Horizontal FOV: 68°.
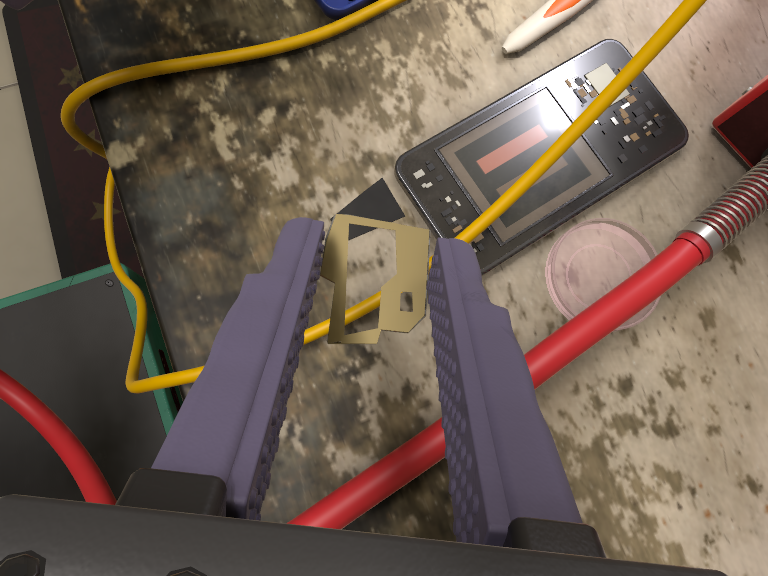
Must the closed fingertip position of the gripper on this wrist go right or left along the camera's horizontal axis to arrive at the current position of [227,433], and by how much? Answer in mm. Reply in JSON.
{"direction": "left", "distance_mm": 21}

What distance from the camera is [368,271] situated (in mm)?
255

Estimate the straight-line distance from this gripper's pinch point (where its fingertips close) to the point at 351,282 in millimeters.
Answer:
87

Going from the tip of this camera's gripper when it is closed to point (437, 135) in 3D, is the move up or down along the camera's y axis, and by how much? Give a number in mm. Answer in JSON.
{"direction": "up", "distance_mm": 62}

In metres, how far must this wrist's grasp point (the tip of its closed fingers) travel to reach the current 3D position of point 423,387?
0.097

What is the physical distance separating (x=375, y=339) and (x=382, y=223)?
0.036m

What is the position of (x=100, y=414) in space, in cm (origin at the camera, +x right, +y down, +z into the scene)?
(-36.1, 16.1, 71.9)

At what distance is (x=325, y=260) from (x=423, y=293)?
0.031 metres

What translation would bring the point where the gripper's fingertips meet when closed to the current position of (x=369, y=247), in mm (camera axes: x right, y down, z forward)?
(-5, -8, 90)

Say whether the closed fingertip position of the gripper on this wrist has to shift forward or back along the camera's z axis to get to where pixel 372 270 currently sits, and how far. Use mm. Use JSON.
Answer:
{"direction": "forward", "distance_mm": 88}

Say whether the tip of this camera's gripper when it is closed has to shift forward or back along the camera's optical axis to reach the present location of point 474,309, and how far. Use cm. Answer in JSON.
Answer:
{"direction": "back", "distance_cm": 4.0}

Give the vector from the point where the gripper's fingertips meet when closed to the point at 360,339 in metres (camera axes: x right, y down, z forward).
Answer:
(-0.005, 0.025, -0.002)

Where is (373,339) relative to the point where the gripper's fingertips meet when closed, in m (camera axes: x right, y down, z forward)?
(-0.001, 0.025, -0.002)

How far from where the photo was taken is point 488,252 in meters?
0.255

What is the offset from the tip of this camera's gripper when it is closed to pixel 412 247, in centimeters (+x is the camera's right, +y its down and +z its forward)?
(1.1, -0.2, 0.5)

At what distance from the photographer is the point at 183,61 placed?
0.260 metres

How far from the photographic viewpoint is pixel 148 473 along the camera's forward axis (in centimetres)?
7.3

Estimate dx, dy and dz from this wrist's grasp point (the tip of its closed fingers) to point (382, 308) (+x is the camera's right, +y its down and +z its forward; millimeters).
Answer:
(2, 16, 1)

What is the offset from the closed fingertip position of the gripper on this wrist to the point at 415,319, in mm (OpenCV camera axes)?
(11, 19, 1)

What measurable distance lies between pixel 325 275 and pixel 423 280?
0.097 feet
